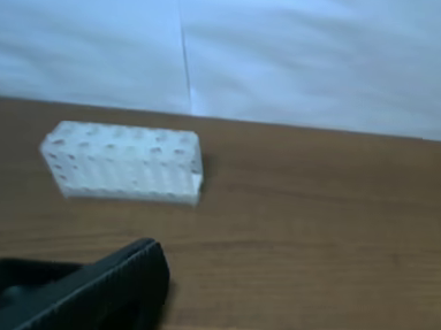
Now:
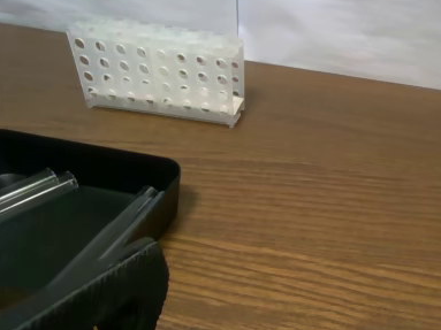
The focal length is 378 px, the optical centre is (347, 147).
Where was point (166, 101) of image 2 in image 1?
[135, 191]
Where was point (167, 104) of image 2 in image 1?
[136, 192]
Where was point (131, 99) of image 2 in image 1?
[103, 190]
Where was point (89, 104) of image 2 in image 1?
[65, 194]
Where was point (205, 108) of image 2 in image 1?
[170, 194]
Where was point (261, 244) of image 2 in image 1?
[229, 325]
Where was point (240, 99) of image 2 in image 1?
[198, 177]
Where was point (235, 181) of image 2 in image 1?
[203, 265]
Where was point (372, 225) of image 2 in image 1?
[311, 295]
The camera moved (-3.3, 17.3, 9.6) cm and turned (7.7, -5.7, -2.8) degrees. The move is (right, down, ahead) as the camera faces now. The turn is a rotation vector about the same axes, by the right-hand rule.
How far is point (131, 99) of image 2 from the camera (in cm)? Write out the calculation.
Same point in image 1: (103, 190)
Lens distortion: small
Without the rotation = (103, 190) rotated by (-7.7, 5.7, 2.8) degrees = (146, 228)
Parallax in y = 228 - 99 = 129 px
Pixels from centre = 228 - 147 = 81 px
Depth = (focal length * move down - pixels from centre * move ahead) / parallax = (378 * 17.3 - 81 * 9.6) / 129 = (6539.4 - 777.6) / 129 = 5761.8 / 129 = 44.7 cm
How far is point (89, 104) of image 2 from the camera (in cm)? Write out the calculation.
Same point in image 1: (65, 194)
Lens distortion: small
Without the rotation = (65, 194) rotated by (-7.7, 5.7, 2.8) degrees = (111, 229)
Parallax in y = 229 - 104 = 125 px
Pixels from centre = 229 - 147 = 82 px
Depth = (focal length * move down - pixels from centre * move ahead) / parallax = (378 * 17.3 - 82 * 9.6) / 125 = (6539.4 - 787.2) / 125 = 5752.2 / 125 = 46.0 cm
